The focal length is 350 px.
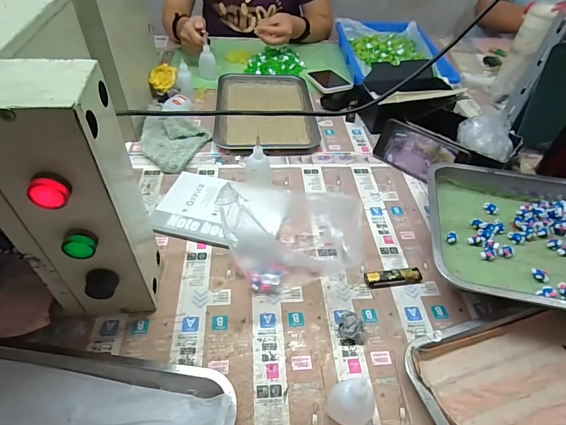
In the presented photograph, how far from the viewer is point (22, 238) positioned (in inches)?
12.97

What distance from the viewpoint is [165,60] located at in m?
0.950

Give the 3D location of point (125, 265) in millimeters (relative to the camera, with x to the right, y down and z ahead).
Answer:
(-166, 56, 373)

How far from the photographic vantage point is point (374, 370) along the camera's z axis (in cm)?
40.6

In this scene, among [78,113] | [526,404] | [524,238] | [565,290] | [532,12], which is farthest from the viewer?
[532,12]

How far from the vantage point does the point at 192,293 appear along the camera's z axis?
1.515 ft

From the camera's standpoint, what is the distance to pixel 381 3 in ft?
6.536

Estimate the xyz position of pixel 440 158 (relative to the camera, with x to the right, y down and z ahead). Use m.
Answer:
(0.277, -0.095, 0.622)

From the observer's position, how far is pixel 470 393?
39.0cm

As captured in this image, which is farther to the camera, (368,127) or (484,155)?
(368,127)

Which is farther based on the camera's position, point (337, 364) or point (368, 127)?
point (368, 127)

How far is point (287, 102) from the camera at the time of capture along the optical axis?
0.817 metres

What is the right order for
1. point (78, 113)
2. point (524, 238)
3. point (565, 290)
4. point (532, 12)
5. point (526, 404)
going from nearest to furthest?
1. point (78, 113)
2. point (526, 404)
3. point (565, 290)
4. point (524, 238)
5. point (532, 12)

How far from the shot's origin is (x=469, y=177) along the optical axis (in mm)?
600

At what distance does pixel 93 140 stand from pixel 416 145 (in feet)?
1.762

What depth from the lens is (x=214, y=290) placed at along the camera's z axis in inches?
18.34

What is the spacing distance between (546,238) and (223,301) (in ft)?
1.586

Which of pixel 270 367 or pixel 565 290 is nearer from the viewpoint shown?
pixel 270 367

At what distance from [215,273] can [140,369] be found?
0.484ft

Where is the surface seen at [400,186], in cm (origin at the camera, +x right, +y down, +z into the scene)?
(21.0, -4.7, 63.3)

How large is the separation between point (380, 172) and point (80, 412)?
558mm

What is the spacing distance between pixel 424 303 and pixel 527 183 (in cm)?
31.1

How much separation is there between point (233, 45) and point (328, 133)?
1.555 feet
